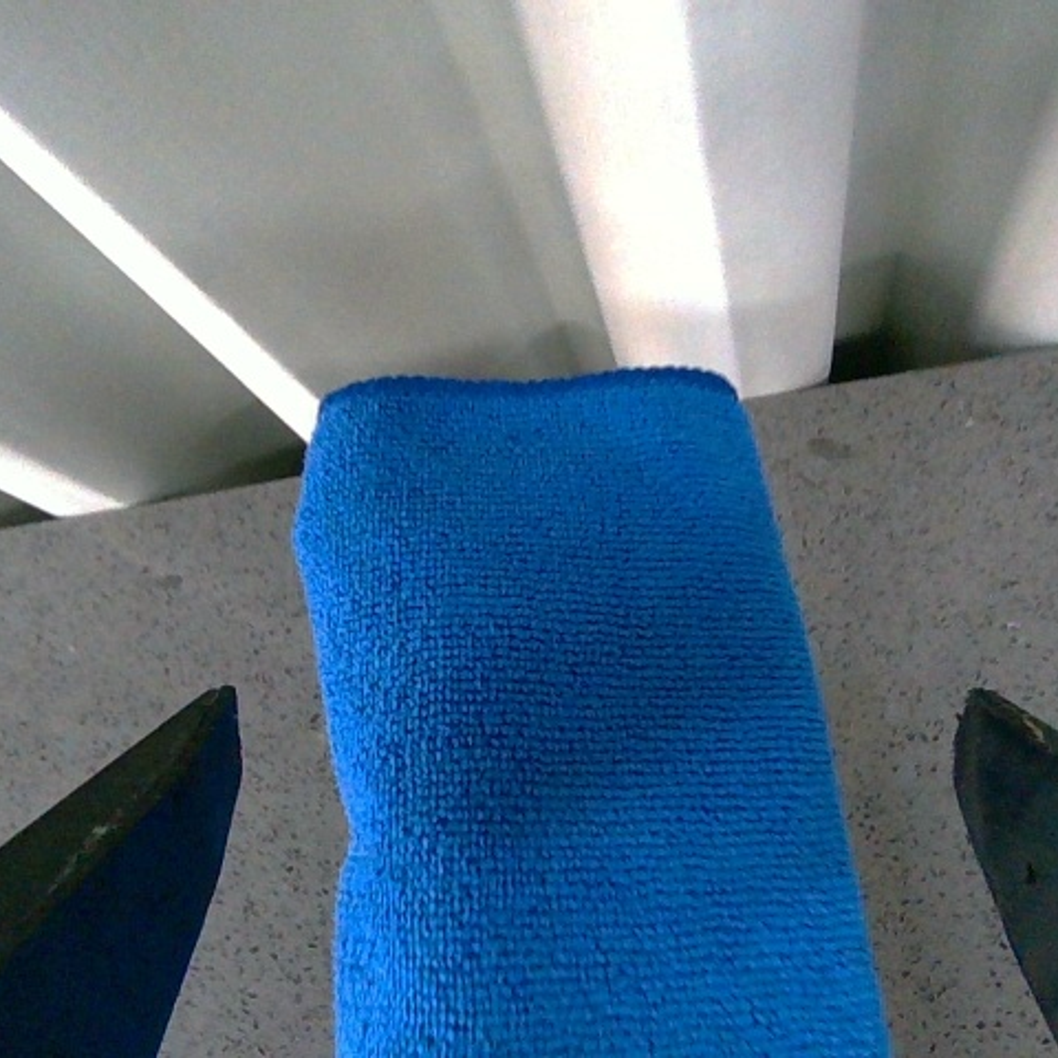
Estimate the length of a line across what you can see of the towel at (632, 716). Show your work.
Physical size ≈ 9.7 cm
Edges: (332, 741), (819, 701)
Size in the image = sqrt((819 - 332)^2 + (741 - 701)^2) = 489 px
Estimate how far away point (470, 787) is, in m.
0.156
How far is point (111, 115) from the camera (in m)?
0.208
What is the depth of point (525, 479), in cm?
19.0
